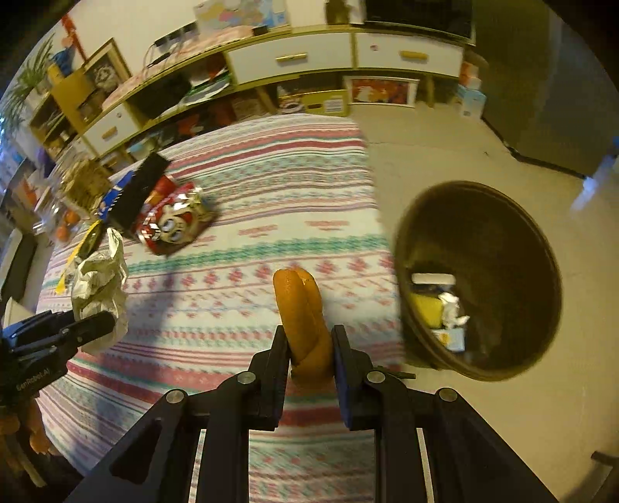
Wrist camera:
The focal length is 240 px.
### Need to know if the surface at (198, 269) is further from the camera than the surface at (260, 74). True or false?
False

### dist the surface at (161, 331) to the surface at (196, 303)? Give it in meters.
0.052

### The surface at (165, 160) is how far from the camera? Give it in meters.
0.233

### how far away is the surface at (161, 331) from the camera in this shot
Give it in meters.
0.202

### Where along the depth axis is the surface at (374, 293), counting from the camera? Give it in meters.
0.196

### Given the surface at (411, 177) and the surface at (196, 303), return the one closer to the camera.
surface at (196, 303)

